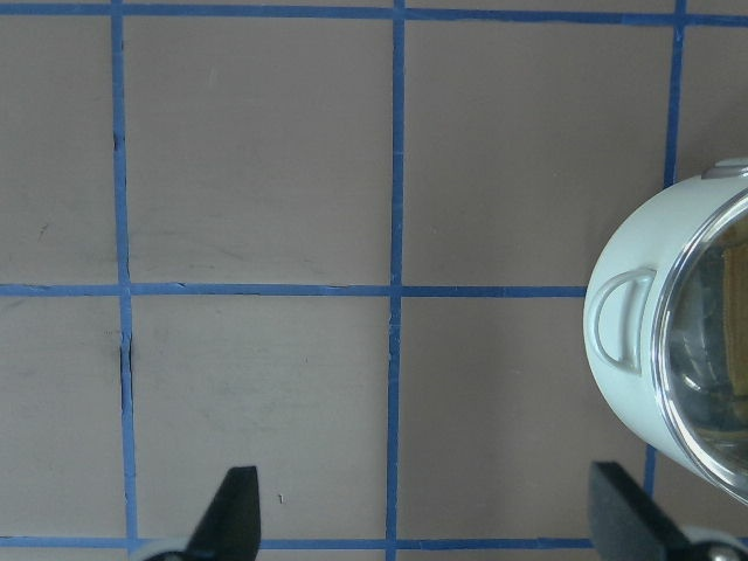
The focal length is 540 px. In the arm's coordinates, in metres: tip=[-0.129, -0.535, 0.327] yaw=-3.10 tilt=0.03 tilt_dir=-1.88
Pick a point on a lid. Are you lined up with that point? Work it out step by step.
Lid: at (699, 333)
Spot straight below the gripper: (388, 317)
Gap right in the image ≈ 0.263 m
Gap up in the image ≈ -0.012 m
Image right, in the arm's axes = (cos(yaw), sin(yaw)) = (cos(-3.10), sin(-3.10)) = (-0.999, -0.042)
Image up, in the arm's axes = (-sin(yaw), cos(yaw)) = (0.042, -0.999)
Move = gap right × image right + gap up × image up = 0.263 × (-0.999, -0.042) + (-0.012) × (0.042, -0.999) = (-0.263, 0.001) m
Target = tip + move = (-0.129, -0.535) + (-0.263, 0.001) = (-0.392, -0.534) m
Length of the move = √((-0.263)² + 0.001²) = 0.263 m
Lined up (within 0.02 m)? 0.263 ≥ 0.02, so no
